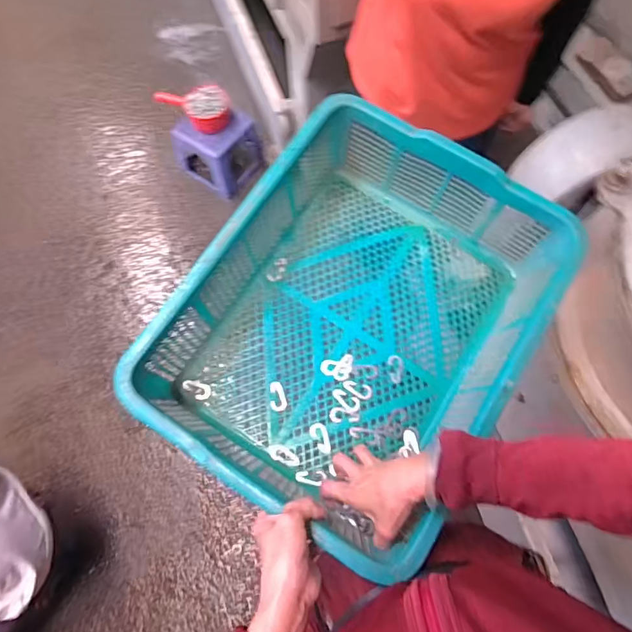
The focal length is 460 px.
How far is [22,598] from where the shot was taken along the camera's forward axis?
39.43 inches

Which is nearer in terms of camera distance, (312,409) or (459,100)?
(312,409)

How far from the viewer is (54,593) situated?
129.0cm

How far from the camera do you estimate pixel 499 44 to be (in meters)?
0.781

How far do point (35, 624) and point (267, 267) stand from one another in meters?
1.335

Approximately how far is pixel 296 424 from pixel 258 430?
0.166 feet

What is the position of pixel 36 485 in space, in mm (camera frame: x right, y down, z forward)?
(-861, 523, 1394)

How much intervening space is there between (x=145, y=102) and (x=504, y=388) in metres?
2.050

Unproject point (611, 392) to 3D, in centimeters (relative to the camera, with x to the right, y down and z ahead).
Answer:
(43.4, 11.3, 67.4)

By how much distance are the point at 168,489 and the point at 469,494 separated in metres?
1.220

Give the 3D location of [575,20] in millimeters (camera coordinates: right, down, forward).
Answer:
(456, -517, 823)

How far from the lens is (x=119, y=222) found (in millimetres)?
1684

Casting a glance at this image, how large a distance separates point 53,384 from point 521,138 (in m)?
1.569

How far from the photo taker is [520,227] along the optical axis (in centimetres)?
61.0

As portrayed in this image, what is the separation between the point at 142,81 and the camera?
204.8cm

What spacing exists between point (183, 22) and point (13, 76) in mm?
800

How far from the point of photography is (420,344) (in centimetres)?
63.3

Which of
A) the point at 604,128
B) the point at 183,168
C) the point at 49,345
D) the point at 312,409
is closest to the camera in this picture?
the point at 312,409

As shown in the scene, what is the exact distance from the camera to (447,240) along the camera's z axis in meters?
0.673

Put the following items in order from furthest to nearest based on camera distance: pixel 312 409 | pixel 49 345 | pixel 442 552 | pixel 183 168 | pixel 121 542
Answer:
pixel 183 168, pixel 49 345, pixel 121 542, pixel 312 409, pixel 442 552

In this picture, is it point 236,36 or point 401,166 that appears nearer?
point 401,166

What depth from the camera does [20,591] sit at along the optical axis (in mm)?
998

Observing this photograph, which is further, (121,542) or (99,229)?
(99,229)
